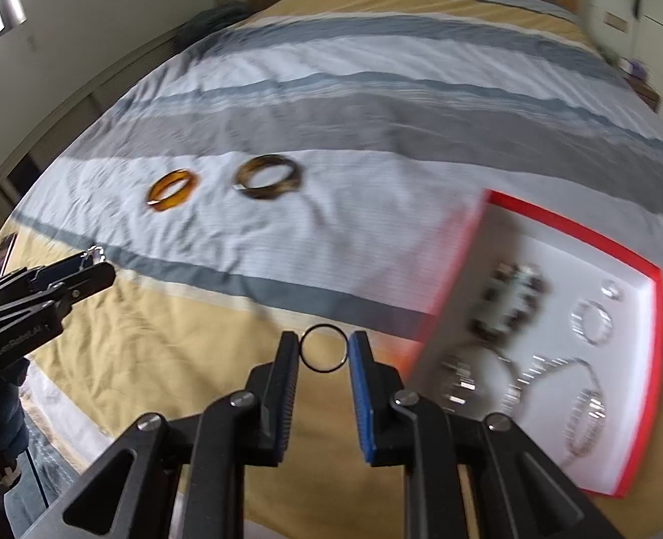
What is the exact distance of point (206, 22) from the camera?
1.235 metres

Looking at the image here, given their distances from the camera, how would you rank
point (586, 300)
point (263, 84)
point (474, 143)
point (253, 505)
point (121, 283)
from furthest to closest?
1. point (263, 84)
2. point (474, 143)
3. point (121, 283)
4. point (586, 300)
5. point (253, 505)

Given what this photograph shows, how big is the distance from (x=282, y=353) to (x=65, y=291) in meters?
0.151

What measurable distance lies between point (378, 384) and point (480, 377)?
151 millimetres

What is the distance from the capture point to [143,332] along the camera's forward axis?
9.86 inches

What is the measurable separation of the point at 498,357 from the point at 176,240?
33.4cm

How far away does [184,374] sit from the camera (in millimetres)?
222

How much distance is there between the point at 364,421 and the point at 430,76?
577mm

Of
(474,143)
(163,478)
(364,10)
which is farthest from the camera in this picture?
(364,10)

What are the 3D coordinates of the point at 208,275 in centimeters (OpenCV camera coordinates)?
(-11.8, 0.6, 28.0)

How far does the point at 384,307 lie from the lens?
0.237 meters

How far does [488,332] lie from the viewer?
0.212 m

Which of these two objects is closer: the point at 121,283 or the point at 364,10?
the point at 121,283

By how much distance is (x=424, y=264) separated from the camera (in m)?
0.253

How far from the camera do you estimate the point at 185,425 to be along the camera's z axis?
0.071 metres

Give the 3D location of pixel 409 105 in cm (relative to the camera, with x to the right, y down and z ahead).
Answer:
(11.6, -23.9, 39.6)

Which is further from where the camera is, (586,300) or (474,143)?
(474,143)

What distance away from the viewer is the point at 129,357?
0.234 meters

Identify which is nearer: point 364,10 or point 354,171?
point 354,171

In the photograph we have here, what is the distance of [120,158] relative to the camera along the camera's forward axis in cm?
46.4

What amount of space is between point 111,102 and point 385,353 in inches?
69.37

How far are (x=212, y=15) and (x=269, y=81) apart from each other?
1.427m

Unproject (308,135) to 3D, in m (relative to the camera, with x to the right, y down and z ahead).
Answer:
(-0.029, -0.176, 0.379)
